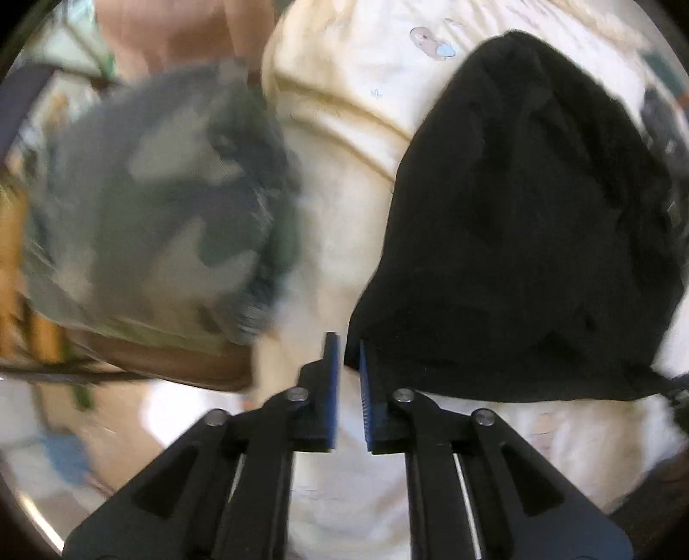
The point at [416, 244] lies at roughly 13.9 centimeters from the camera.
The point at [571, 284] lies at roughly 12.6 centimeters from the camera.
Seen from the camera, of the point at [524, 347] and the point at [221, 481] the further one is the point at [524, 347].
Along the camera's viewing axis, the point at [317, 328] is 15.2 centimeters out.
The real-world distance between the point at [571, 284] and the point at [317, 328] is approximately 16.8 centimeters.
